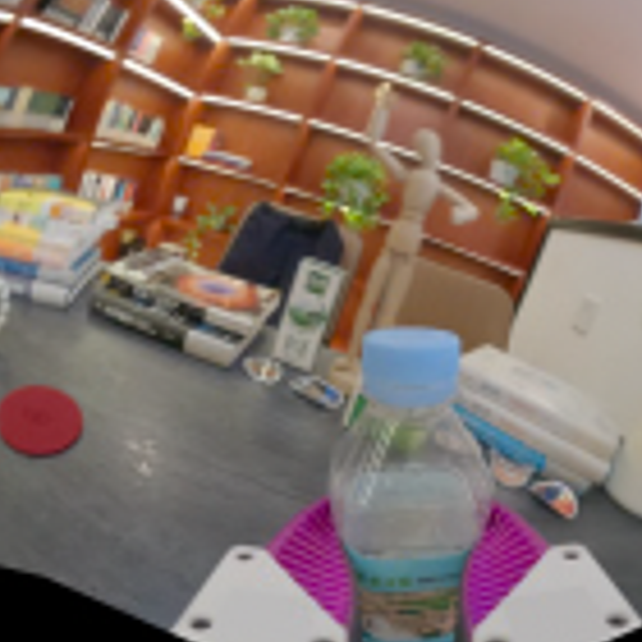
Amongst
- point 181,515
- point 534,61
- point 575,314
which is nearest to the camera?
point 181,515

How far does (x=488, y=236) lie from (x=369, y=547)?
234.7 cm

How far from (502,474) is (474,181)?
201.6 centimetres

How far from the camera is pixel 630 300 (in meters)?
0.640

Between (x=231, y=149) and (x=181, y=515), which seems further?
(x=231, y=149)

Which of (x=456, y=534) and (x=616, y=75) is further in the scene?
(x=616, y=75)

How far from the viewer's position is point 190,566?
0.175m

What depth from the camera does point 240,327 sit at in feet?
1.543

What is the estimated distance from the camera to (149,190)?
229.0 cm

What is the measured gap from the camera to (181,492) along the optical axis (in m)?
0.230

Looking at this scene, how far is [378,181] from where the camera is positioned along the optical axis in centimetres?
203.1

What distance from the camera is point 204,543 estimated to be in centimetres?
19.5

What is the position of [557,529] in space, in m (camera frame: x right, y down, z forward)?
(0.204, 0.192, 0.280)

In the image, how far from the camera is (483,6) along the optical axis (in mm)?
1514

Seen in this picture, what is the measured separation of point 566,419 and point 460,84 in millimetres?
2126

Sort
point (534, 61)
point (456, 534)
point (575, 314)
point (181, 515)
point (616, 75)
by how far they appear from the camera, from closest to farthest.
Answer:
point (456, 534) < point (181, 515) < point (575, 314) < point (616, 75) < point (534, 61)

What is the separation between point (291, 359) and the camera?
0.500 metres

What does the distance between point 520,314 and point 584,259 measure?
1.247ft

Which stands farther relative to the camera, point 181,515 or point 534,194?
point 534,194

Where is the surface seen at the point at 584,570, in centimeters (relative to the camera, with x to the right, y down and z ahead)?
(6.0, 6.2, 6.6)

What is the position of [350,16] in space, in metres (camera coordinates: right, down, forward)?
(0.069, -1.830, 1.885)

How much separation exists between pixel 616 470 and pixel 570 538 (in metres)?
0.148

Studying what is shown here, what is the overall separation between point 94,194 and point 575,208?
2.763m
